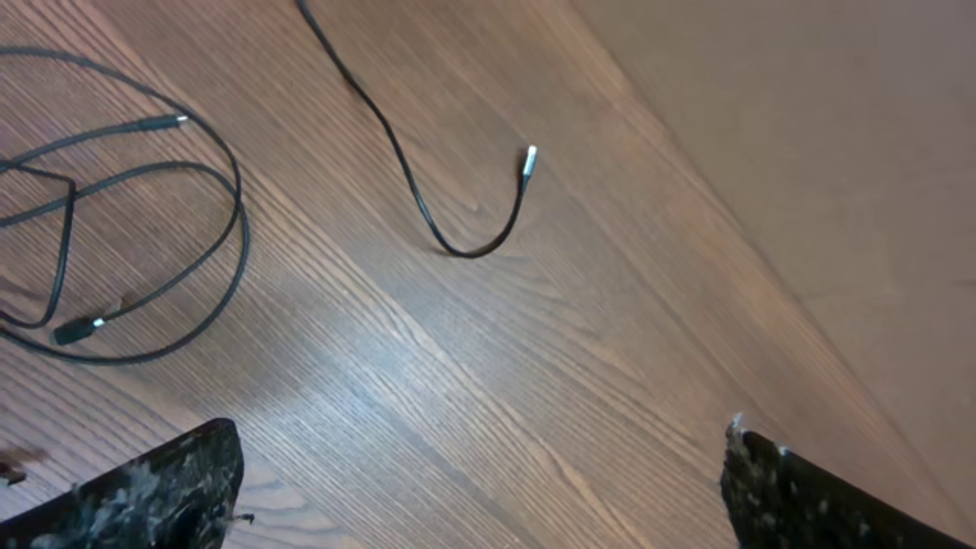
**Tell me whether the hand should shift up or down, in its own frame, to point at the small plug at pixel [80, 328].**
down

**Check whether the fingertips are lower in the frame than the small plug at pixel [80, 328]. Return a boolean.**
true

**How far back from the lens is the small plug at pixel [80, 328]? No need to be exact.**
roughly 32 centimeters

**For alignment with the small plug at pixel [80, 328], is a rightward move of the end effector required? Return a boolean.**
false

